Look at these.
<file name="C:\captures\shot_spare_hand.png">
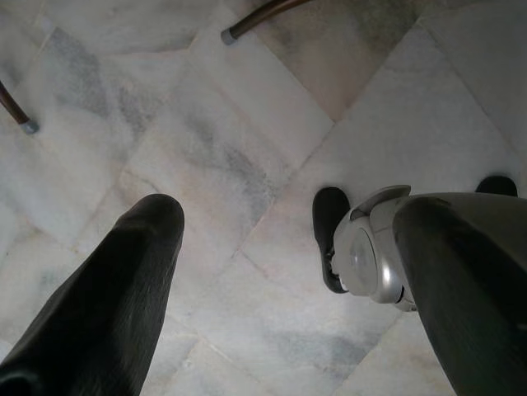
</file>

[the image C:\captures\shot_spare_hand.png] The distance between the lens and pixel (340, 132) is 60 centimeters.
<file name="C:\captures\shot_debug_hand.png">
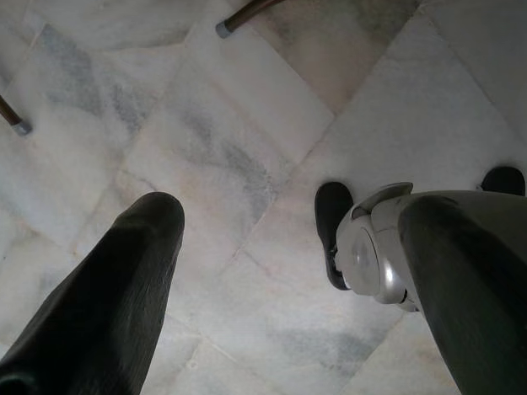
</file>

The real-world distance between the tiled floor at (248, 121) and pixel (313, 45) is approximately 17 centimeters.
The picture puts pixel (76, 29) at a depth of 61 centimeters.
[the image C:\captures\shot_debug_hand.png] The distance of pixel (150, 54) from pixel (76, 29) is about 14 centimeters.
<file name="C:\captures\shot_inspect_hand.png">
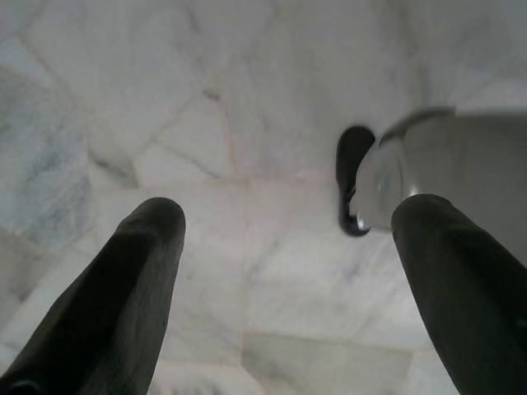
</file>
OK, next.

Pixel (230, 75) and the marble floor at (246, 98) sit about 5 centimeters from each other.
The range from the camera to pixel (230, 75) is 57 centimeters.
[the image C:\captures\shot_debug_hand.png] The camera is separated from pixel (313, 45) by 58 centimeters.
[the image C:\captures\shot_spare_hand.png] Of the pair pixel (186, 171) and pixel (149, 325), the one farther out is pixel (186, 171).
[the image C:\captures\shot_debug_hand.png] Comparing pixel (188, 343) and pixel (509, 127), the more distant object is pixel (188, 343).
